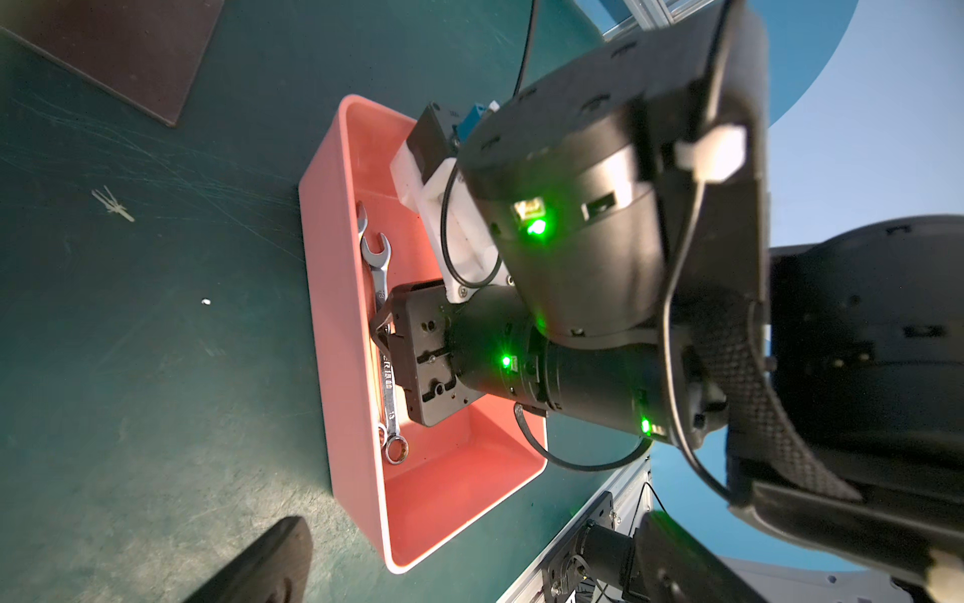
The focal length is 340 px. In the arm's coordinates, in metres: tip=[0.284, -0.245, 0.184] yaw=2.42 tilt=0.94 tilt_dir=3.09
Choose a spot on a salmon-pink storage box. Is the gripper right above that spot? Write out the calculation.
Salmon-pink storage box: at (340, 397)
Spot straight below the gripper: (280, 411)
Offset right in the picture ≈ 0.018 m
Offset up in the picture ≈ 0.011 m
Picture right, in the arm's axes = (cos(yaw), sin(yaw)) = (cos(2.42), sin(2.42)) = (-0.751, 0.661)
Picture up, in the arm's axes = (-sin(yaw), cos(yaw)) = (-0.661, -0.751)
Move = offset right × picture right + offset up × picture up = 0.018 × (-0.751, 0.661) + 0.011 × (-0.661, -0.751) = (-0.021, 0.004) m
New position = tip + move = (0.284, -0.245) + (-0.021, 0.004) = (0.263, -0.241) m
Length of the move = √((-0.021)² + 0.004²) = 0.021 m
Lined up (within 0.02 m)? 0.021 ≥ 0.02, so no
